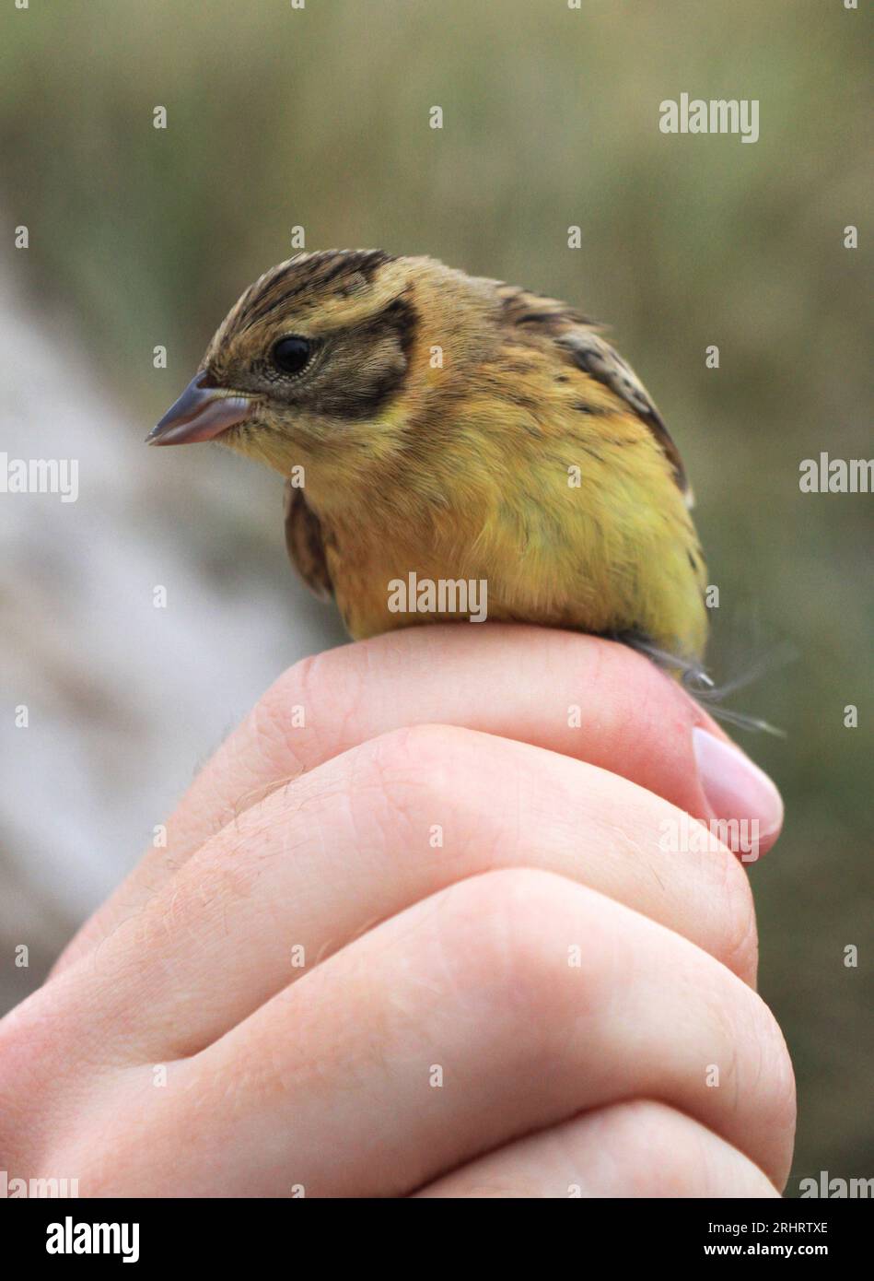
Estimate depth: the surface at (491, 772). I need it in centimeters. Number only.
13.4
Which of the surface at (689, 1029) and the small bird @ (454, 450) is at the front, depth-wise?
surface at (689, 1029)
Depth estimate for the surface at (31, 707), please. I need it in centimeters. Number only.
23.0
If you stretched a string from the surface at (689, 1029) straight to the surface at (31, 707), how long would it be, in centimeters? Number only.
13.3
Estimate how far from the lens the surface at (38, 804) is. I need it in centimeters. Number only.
22.4
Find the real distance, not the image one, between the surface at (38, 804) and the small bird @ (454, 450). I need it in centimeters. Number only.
9.2
